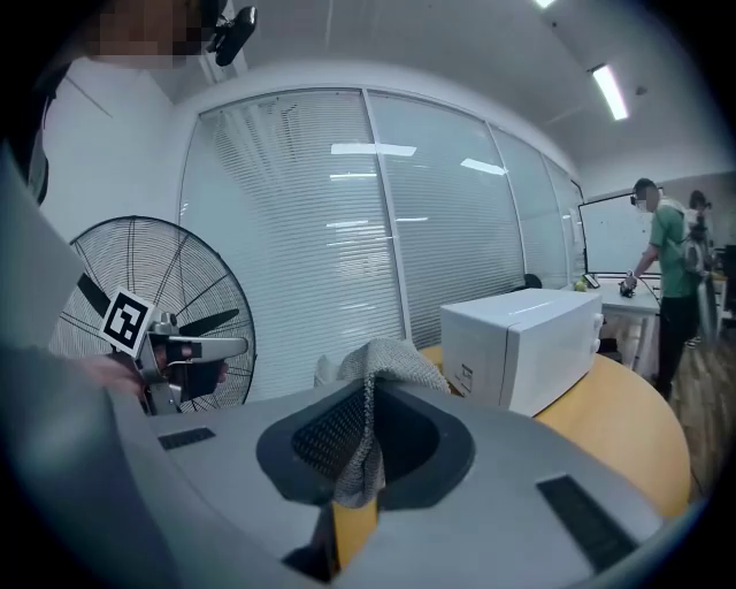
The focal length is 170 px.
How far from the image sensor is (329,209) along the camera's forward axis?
772 millimetres

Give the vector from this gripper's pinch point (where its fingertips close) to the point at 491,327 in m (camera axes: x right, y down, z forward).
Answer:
(0.245, 0.014, 0.189)

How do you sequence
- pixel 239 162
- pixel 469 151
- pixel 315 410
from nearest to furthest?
pixel 315 410 < pixel 239 162 < pixel 469 151

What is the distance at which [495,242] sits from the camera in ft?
3.29

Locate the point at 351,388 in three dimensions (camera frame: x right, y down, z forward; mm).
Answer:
(-10, 52, 88)

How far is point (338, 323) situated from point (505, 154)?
6.149 ft

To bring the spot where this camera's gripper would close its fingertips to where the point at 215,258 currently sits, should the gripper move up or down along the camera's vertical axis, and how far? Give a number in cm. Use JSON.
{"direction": "up", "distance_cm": 17.0}

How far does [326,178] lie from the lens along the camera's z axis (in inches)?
29.81

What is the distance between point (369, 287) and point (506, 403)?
0.69m

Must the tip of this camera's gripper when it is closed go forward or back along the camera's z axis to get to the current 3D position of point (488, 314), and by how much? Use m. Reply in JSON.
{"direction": "forward", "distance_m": 0.236}

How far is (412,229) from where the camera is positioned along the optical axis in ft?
2.84

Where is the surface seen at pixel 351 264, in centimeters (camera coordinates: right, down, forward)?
(-8.5, -13.7, 80.9)

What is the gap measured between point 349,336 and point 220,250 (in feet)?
2.47

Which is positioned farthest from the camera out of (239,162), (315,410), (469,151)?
(469,151)

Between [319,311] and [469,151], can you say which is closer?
[319,311]

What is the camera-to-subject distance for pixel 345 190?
782 mm

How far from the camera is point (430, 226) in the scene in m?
0.89

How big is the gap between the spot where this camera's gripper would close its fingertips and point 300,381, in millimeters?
837

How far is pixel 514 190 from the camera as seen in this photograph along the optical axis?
3.394 ft

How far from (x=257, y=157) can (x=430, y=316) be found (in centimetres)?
126.7

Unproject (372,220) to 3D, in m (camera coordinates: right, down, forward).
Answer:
(0.013, -0.359, 0.819)

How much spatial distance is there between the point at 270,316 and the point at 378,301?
51.7 cm

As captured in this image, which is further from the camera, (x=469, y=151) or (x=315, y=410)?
(x=469, y=151)

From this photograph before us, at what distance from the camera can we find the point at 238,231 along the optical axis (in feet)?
2.24

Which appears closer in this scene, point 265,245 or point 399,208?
point 265,245

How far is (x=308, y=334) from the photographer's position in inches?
30.61

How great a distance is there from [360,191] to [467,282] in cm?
79.3
